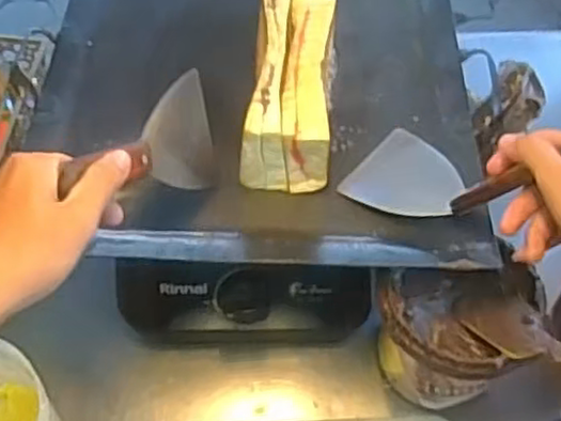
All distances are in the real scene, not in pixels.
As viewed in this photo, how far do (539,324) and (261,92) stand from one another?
283 millimetres

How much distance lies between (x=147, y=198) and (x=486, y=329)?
0.295m

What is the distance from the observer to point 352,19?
0.747 metres

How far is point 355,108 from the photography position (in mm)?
691

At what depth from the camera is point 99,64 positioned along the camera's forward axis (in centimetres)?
68.6

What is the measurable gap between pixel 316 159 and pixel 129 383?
0.896 ft

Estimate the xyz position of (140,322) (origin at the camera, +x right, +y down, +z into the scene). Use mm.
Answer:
(-127, 100, 680)

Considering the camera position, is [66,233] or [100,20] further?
[100,20]

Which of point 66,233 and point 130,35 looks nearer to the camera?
point 66,233

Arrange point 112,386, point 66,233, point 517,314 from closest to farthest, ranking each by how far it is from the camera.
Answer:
1. point 66,233
2. point 517,314
3. point 112,386

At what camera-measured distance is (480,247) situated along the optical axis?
0.590 meters

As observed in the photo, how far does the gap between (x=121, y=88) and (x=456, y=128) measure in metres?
0.308

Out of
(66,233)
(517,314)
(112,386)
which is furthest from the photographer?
(112,386)

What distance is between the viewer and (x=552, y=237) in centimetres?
49.9

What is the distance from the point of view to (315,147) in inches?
23.18

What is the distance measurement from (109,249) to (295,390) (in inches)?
8.47

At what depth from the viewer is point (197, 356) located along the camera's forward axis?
0.705 m

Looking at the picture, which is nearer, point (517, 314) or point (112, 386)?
point (517, 314)

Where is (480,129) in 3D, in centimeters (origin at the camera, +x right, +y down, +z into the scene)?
(18.1, -7.4, 65.9)

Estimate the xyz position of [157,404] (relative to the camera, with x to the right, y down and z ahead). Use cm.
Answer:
(-10.8, 16.8, 66.4)

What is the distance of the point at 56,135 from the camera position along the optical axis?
62.3 cm

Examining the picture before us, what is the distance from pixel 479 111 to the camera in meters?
0.661

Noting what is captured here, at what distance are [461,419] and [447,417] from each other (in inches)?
0.49
